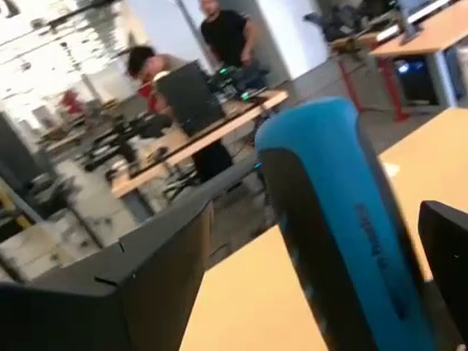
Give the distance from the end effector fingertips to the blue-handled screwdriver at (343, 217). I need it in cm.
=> 2.6 centimeters
